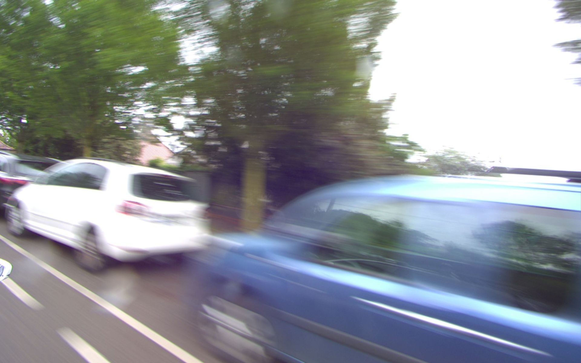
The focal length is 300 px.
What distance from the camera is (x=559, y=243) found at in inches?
62.1

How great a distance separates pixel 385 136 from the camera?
33.0 feet

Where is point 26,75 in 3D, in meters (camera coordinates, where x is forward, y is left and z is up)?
(10.92, 9.70, 4.02)

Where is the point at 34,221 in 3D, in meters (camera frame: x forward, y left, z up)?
(5.15, 4.44, -0.53)

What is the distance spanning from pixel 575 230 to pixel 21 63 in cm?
1436

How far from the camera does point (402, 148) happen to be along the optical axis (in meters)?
8.63

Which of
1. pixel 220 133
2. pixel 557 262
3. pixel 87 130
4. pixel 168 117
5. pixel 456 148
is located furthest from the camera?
pixel 456 148

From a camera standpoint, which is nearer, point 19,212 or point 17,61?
point 19,212

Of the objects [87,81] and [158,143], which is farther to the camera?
[158,143]

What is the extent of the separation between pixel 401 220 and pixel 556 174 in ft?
2.96

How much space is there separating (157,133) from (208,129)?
15.3 feet

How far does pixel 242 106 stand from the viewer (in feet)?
18.9

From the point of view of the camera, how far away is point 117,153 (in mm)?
18606

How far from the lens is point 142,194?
4320 millimetres

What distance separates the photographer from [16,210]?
213 inches

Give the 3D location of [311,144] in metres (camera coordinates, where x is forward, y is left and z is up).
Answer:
(10.04, -0.67, 1.45)

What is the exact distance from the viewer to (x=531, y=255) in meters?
1.58

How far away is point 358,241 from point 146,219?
2.99m

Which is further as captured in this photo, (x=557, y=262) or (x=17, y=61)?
(x=17, y=61)

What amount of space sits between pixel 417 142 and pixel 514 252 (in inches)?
327

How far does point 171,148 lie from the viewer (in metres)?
12.2

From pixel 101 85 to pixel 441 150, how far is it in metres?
30.0

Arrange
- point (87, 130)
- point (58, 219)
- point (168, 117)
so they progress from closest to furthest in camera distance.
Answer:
point (58, 219)
point (87, 130)
point (168, 117)
